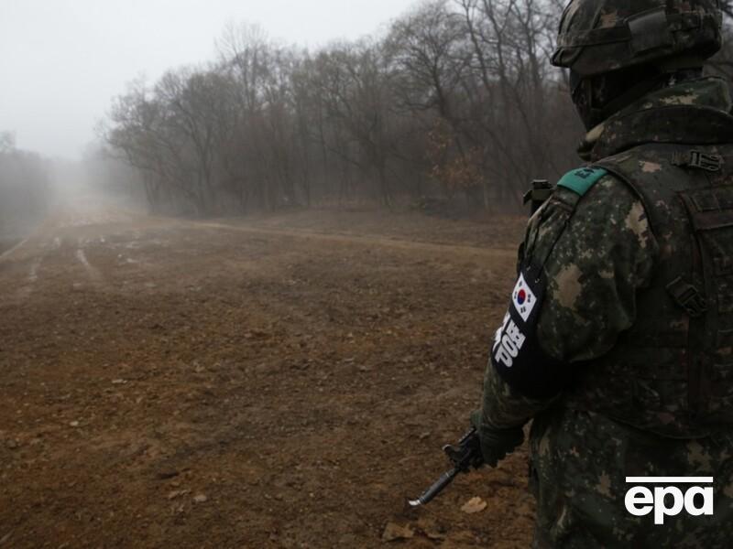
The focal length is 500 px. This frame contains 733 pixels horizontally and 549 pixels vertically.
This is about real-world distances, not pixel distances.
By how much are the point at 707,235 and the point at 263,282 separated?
29.7 ft

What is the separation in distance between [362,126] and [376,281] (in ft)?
70.0

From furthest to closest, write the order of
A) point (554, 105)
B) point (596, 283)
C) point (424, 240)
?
point (554, 105) → point (424, 240) → point (596, 283)

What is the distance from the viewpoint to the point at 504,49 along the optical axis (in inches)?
851

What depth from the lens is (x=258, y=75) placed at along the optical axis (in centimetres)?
3950

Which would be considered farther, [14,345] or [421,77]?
[421,77]

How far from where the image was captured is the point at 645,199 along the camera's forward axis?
1309 mm

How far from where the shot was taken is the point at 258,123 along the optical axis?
36.0 metres

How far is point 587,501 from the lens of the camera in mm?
1477

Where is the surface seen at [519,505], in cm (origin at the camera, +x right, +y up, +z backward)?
(95, -144, -312)

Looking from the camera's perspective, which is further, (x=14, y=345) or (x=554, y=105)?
(x=554, y=105)

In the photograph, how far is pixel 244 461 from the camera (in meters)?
3.75

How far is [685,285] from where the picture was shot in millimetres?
1315

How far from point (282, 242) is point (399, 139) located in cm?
1416

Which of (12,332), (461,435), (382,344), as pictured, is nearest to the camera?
(461,435)

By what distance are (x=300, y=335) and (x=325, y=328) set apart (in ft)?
1.34

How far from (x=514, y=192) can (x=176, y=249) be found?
554 inches

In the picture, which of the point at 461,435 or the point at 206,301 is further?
the point at 206,301

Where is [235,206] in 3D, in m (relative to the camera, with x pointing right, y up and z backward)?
(-10.05, 5.26, -38.72)

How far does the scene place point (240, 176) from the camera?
1465 inches

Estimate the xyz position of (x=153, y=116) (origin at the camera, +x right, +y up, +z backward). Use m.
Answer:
(-18.74, 13.90, -44.22)

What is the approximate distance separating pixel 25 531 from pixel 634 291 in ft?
12.1

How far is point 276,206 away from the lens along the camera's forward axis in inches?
1367
